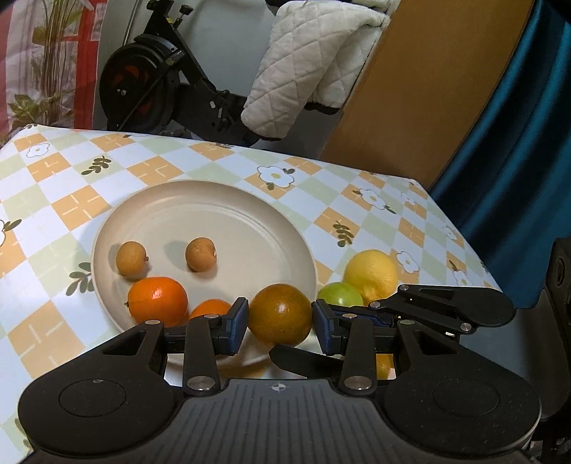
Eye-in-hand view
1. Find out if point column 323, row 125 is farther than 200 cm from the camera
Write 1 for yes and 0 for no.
0
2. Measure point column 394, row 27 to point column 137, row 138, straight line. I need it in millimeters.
584 mm.
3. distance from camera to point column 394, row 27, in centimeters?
41.5 cm.
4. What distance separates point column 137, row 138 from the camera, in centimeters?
34.5 cm.
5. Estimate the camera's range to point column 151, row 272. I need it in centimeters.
20.6 cm.
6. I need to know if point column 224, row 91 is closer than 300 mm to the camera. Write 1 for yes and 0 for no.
0
